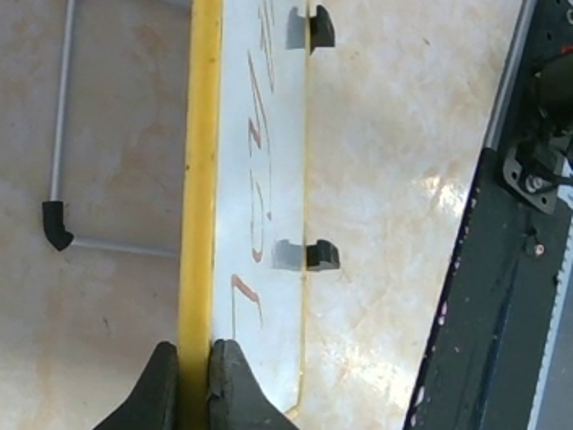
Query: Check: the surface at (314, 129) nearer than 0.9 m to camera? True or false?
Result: True.
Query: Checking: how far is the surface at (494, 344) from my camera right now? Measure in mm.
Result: 554 mm.
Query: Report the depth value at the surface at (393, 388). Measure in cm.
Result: 48.7 cm.
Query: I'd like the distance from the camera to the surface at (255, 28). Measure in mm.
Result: 195 mm.
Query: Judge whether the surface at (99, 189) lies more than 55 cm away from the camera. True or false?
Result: False.
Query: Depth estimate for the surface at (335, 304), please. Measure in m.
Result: 0.465 m.
